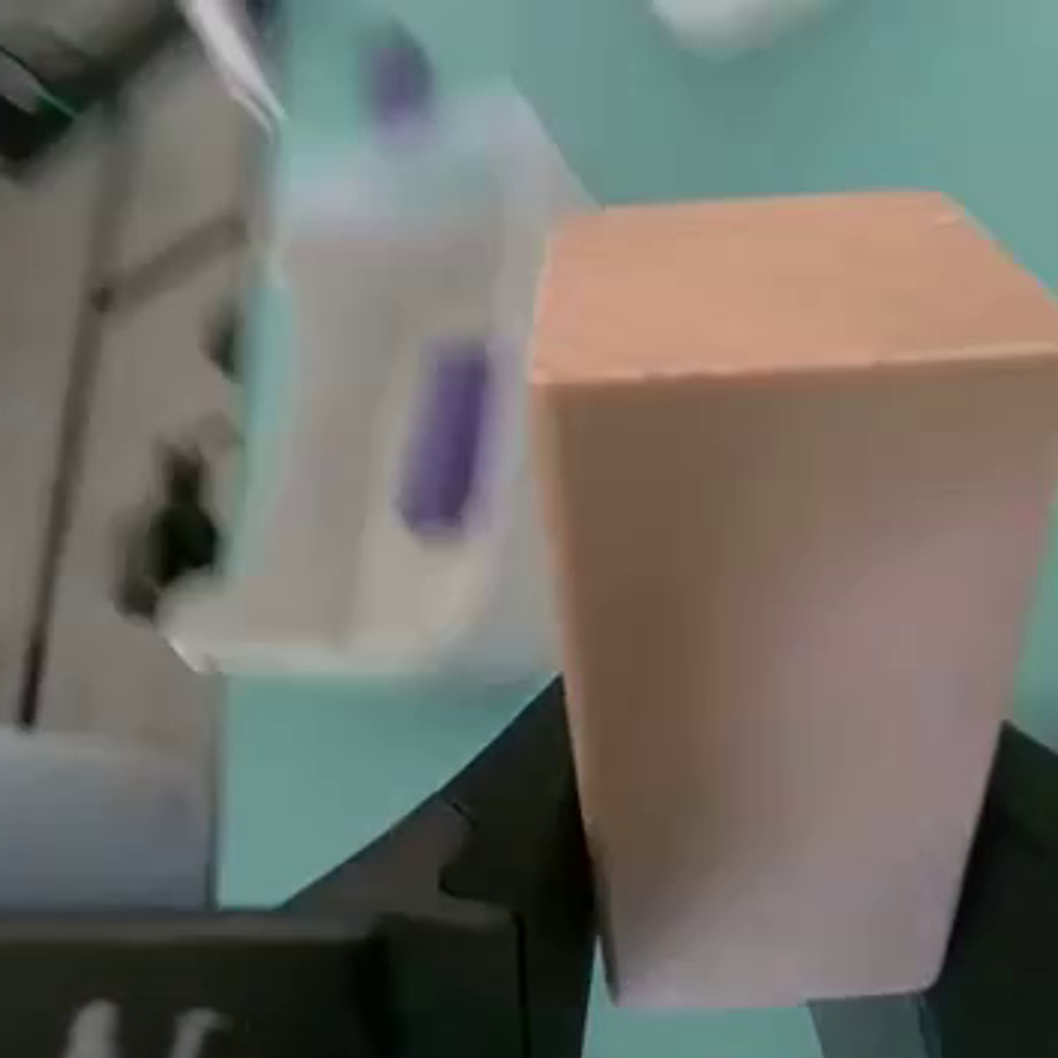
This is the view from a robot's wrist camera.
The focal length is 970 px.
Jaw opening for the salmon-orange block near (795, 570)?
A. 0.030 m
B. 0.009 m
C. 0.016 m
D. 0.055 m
A
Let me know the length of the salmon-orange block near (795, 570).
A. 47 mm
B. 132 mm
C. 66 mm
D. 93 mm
C
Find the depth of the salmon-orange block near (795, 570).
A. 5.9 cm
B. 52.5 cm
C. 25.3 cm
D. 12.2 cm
A
